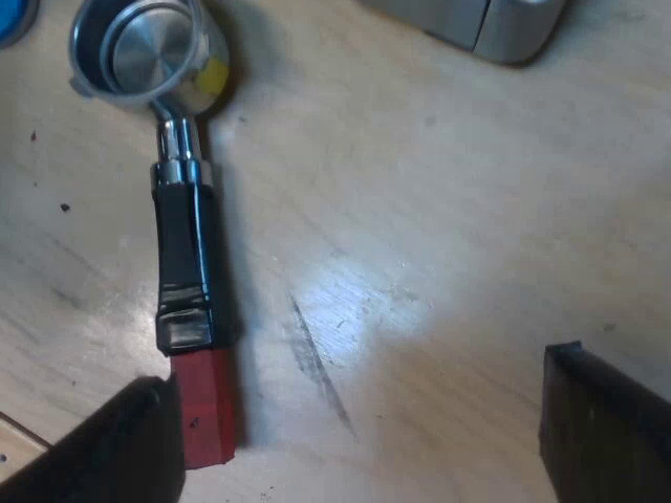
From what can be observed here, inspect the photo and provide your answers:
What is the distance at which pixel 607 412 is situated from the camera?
86 millimetres

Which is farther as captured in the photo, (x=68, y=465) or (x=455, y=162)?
(x=455, y=162)

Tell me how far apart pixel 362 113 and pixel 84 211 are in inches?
5.46

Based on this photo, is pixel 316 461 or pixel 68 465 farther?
pixel 316 461

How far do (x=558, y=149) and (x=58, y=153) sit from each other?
23.0 cm

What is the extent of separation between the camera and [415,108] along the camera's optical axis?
0.284 m

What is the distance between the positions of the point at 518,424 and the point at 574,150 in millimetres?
118

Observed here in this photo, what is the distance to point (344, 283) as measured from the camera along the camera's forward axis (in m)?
0.284

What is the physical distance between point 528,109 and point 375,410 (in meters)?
0.146

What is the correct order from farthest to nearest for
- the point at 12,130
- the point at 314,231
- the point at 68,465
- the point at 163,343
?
the point at 12,130 → the point at 314,231 → the point at 163,343 → the point at 68,465

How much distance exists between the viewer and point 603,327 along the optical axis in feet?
0.875

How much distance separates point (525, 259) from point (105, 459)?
0.726 ft

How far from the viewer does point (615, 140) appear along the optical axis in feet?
0.889

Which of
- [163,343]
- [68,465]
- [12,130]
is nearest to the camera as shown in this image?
[68,465]

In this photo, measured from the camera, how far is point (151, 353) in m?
0.295

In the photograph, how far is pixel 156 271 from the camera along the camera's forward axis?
0.297 metres

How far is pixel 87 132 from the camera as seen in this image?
0.307 meters

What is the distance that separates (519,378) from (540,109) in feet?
0.378

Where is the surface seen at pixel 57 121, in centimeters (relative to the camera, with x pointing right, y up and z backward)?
(-13.8, 6.8, -31.0)

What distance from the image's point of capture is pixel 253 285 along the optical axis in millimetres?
290

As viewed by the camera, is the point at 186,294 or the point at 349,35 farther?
the point at 349,35

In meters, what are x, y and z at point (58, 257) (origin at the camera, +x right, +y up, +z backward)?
(-0.135, 0.003, -0.305)

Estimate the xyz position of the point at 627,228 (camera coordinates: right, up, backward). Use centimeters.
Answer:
(11.7, 1.4, -26.8)
